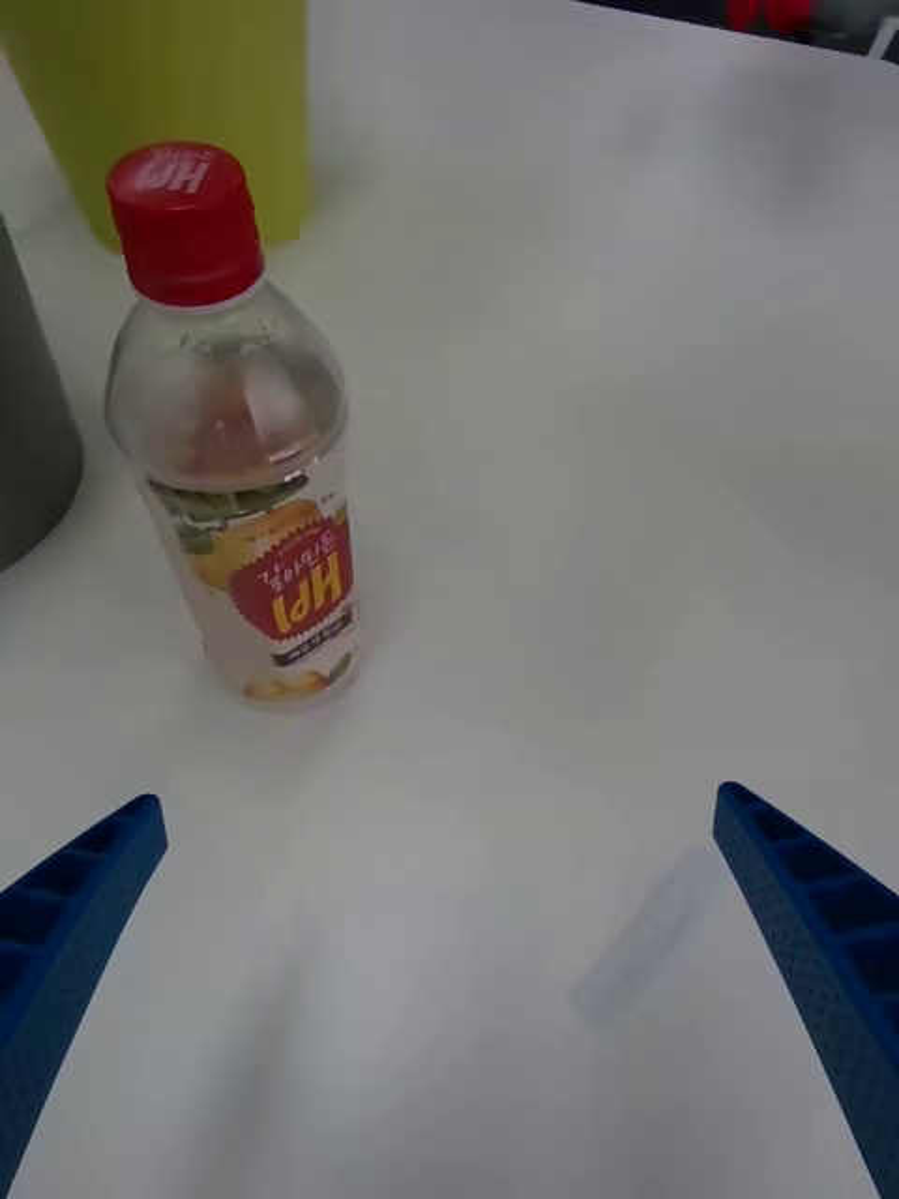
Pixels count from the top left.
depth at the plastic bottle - 0.187 m
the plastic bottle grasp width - 0.061 m
